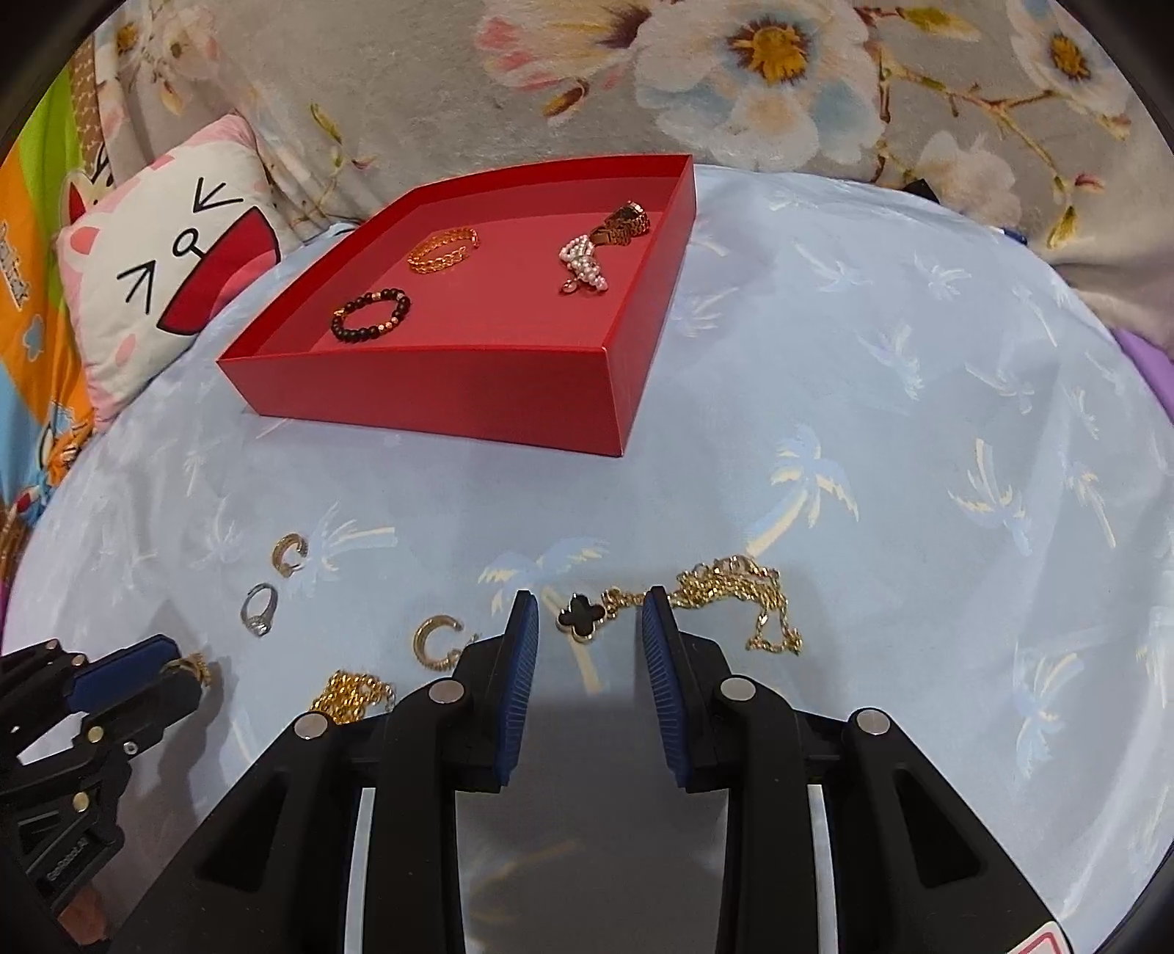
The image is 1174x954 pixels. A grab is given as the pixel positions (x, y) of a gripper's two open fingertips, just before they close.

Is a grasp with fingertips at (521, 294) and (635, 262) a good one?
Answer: Yes

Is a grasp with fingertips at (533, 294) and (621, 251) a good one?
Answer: Yes

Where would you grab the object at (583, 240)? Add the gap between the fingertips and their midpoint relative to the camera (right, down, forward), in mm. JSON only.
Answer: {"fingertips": [[542, 280], [627, 258]], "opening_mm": 52, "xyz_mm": [-3, -132, 246]}

